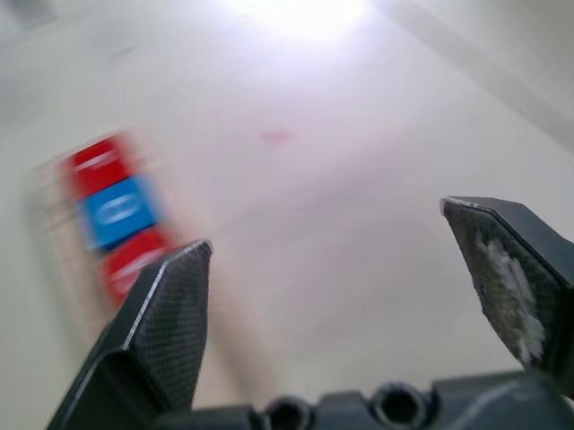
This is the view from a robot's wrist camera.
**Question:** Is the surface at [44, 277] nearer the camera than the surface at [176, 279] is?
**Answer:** no

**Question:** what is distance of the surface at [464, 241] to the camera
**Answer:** around 9.1 cm

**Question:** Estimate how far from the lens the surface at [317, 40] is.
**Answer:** around 26.6 cm

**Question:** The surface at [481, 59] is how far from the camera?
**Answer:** around 25.1 cm

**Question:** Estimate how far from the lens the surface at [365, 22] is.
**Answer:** around 27.4 cm

